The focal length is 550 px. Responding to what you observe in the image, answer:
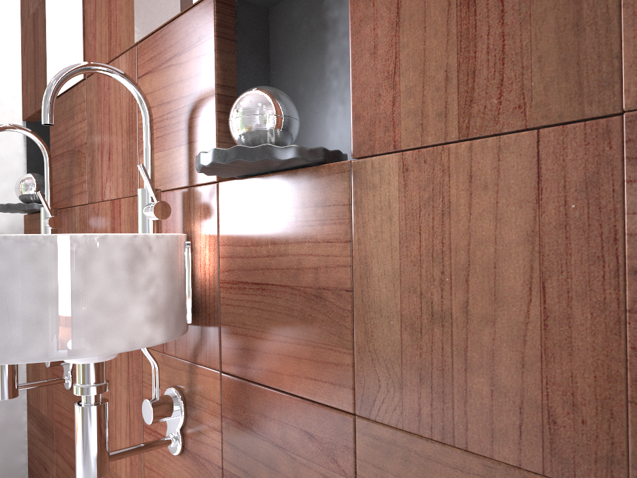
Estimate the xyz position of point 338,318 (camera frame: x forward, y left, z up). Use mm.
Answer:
(705, -26, -102)

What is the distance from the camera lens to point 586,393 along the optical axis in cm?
47

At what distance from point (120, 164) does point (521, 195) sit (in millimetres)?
964

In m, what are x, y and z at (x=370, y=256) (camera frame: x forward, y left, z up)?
(0.66, -0.06, -0.02)

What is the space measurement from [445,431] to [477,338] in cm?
11

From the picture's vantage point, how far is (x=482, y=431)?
55cm

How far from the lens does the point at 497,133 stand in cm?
53

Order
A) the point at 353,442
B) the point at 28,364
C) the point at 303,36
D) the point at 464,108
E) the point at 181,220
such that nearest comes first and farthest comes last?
1. the point at 464,108
2. the point at 353,442
3. the point at 303,36
4. the point at 181,220
5. the point at 28,364

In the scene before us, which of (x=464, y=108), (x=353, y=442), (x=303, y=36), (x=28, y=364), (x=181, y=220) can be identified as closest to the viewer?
(x=464, y=108)

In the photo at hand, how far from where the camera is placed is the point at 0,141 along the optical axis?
1.83 metres

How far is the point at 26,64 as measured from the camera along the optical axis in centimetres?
182

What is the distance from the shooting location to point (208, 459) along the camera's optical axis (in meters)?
0.96

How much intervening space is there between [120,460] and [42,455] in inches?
26.1

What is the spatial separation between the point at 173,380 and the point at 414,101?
28.5 inches

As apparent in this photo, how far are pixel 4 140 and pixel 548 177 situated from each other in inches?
73.0

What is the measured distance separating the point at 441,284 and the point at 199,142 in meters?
0.56

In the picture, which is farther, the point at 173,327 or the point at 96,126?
the point at 96,126

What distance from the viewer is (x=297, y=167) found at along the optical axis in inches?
30.6

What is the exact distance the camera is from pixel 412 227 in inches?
24.1

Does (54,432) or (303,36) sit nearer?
(303,36)

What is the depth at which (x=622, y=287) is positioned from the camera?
0.45 m

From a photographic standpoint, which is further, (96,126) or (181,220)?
(96,126)

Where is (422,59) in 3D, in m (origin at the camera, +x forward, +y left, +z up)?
(0.60, -0.11, 0.20)
